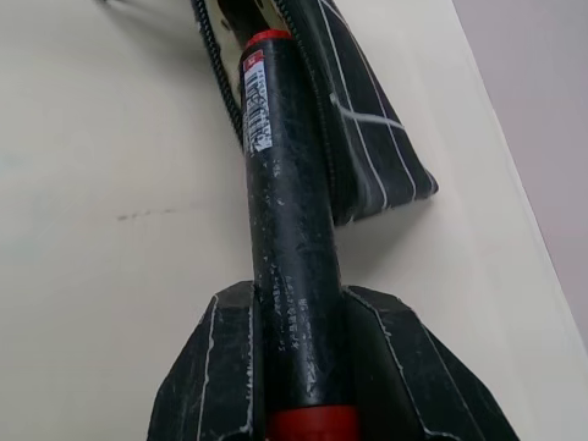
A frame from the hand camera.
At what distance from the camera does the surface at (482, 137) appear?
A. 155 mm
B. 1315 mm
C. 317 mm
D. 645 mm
C.

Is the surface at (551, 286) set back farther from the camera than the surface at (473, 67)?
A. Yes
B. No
B.

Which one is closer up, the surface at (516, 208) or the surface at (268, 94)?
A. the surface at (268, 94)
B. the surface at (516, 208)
A.

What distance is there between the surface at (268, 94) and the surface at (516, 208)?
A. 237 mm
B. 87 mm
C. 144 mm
A.

